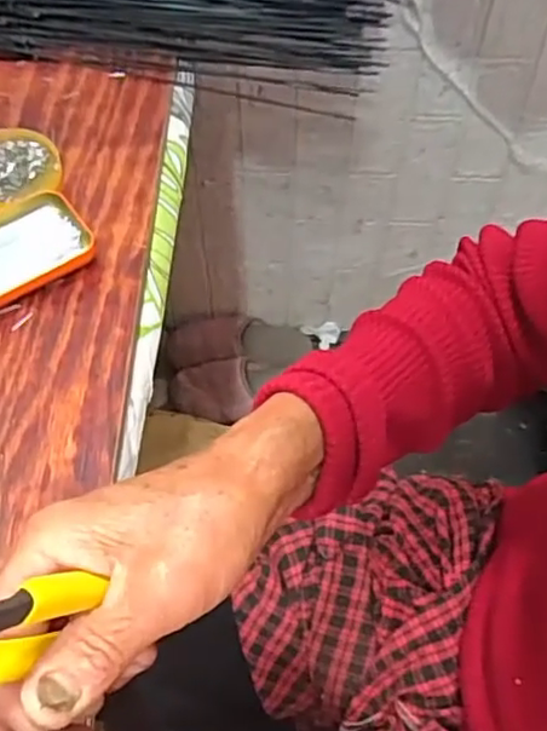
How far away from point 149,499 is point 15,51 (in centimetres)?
59.8

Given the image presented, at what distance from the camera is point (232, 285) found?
138.5 cm

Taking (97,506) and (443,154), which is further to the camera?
(443,154)

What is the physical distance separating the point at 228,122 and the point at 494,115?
37.9cm

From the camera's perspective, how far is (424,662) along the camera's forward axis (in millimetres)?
474

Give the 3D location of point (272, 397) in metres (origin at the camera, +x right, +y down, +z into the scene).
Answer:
(0.000, 0.014, 0.305)

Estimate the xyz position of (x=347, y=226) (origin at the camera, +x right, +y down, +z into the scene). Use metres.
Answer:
(0.126, -0.232, 1.250)

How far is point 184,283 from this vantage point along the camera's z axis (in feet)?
4.517

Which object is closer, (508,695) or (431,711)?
(508,695)

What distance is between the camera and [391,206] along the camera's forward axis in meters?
1.214

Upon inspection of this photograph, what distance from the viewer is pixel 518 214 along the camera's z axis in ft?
3.976

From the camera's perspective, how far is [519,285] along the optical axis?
363 mm

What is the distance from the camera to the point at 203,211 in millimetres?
1239

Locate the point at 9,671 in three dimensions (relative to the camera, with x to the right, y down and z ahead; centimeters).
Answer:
(-8.7, 10.0, 22.7)

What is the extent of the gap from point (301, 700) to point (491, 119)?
0.848 metres

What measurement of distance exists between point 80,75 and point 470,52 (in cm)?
54.2

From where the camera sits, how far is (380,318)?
0.364 meters

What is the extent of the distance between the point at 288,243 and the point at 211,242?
13.7 cm

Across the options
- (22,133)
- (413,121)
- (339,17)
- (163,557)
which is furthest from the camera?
(413,121)

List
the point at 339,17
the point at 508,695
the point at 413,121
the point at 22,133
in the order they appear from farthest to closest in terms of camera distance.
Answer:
1. the point at 413,121
2. the point at 339,17
3. the point at 22,133
4. the point at 508,695

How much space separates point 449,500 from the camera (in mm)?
556

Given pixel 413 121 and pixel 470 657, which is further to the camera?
pixel 413 121

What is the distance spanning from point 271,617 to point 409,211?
861 mm
